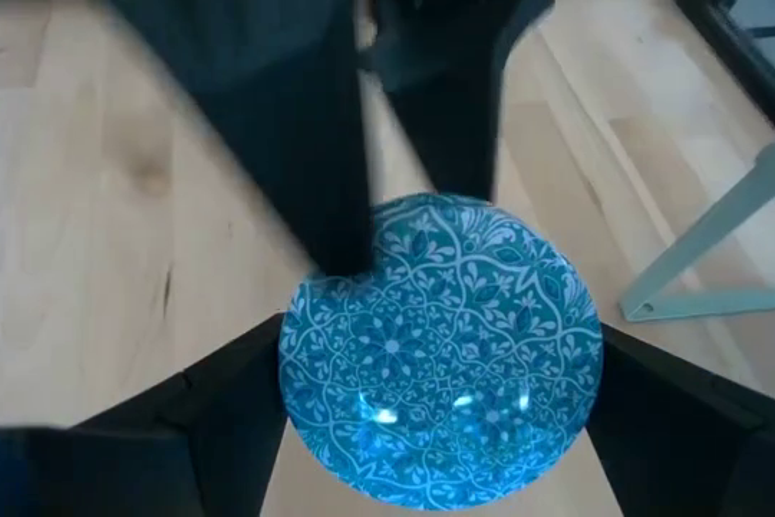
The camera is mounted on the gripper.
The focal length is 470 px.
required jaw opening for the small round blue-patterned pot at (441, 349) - 0.060 meters
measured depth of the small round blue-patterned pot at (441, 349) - 0.085 meters
